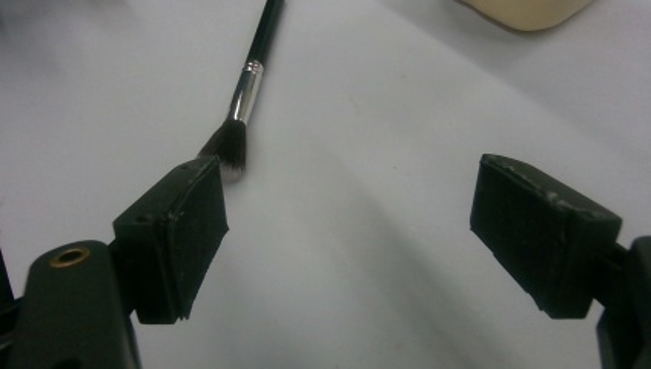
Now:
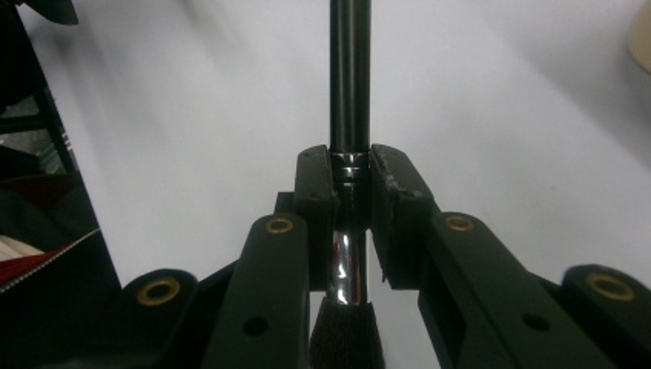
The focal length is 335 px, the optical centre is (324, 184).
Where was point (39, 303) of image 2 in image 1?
out of view
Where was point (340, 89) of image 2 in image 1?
moved
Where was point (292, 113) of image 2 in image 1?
[195, 51]
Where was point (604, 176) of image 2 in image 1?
[438, 64]
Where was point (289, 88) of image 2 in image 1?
[194, 35]
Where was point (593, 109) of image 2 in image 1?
[427, 26]
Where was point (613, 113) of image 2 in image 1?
[440, 27]
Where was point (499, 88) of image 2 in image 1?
[362, 20]
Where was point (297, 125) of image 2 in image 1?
[198, 59]
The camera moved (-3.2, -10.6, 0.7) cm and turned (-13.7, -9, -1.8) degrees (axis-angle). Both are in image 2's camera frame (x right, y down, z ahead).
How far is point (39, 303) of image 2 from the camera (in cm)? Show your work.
Same point in image 1: out of view, so can't triangulate
Depth by eye ≈ 19.7 cm
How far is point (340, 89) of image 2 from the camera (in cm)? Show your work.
Same point in image 1: it moved, so can't triangulate
Depth by eye ≈ 8.8 cm
